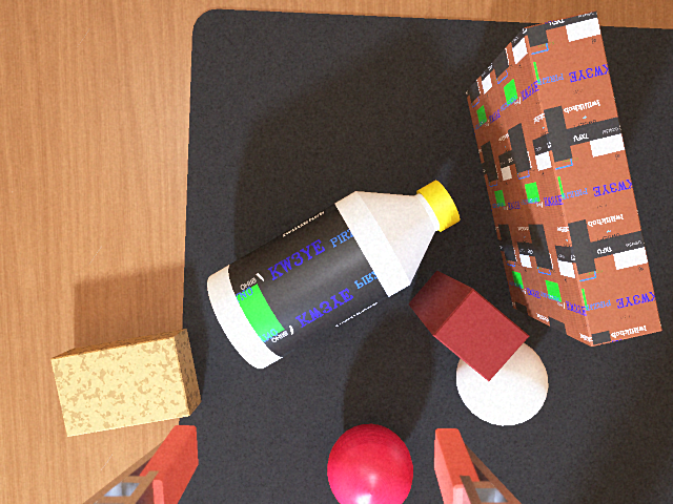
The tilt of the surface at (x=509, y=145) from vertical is 0 degrees.
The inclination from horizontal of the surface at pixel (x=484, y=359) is 0 degrees.
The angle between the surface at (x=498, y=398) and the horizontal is 21 degrees.
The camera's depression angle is 87 degrees.
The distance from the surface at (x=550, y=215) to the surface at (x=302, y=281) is 14 centimeters.
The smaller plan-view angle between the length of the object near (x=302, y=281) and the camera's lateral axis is 30 degrees.
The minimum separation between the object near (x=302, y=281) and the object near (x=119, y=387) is 4 centimeters.
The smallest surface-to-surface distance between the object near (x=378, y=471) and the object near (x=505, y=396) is 5 centimeters.
